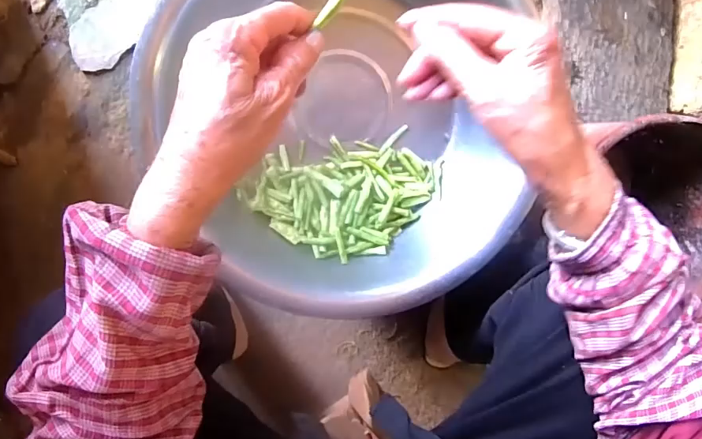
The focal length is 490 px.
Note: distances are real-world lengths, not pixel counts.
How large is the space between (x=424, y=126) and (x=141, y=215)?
0.402 m

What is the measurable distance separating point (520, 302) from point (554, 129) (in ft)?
0.747

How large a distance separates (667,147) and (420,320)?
18.18 inches

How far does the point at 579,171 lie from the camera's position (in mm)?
254

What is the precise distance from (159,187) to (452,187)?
1.310 ft

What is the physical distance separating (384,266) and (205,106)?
12.68 inches

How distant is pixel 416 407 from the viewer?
2.539 feet

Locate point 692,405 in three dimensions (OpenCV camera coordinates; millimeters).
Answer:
(229, 124, 249)

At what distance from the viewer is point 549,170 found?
0.834 ft

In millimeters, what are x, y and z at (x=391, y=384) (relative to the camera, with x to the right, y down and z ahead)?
(68, 269, 766)

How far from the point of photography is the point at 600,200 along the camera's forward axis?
257 mm

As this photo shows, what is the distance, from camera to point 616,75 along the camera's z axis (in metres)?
0.744

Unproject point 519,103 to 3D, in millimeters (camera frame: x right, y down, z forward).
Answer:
(92, -62, 249)

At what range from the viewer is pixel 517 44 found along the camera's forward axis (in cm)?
24.7

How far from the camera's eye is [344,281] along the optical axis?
0.499 m

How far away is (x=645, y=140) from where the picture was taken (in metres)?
0.648

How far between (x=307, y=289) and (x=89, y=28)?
0.622m

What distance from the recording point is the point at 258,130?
0.773ft
